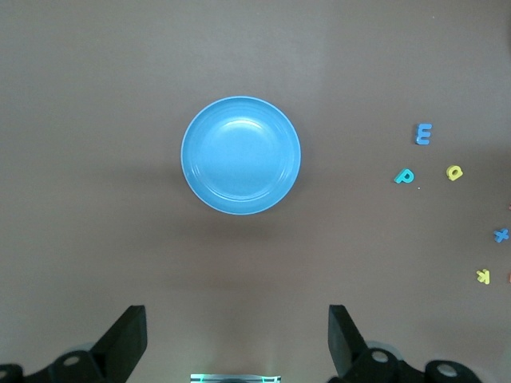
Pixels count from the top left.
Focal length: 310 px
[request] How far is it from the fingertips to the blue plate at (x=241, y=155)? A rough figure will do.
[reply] 39 centimetres
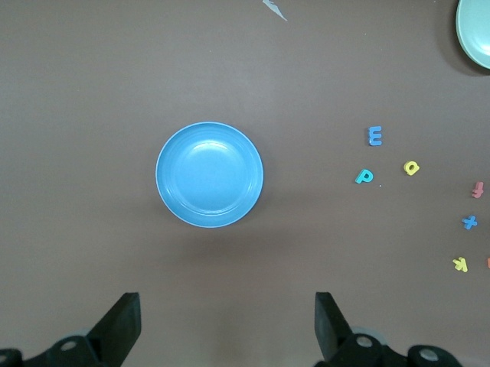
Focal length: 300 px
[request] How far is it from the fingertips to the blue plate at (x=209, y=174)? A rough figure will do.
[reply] 42 centimetres
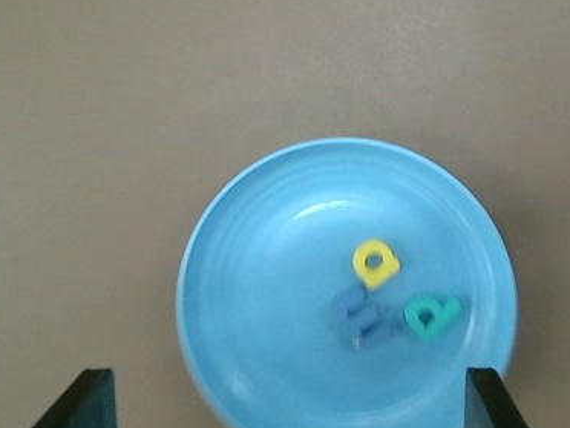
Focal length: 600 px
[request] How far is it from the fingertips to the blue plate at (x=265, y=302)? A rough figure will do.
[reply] 21 centimetres
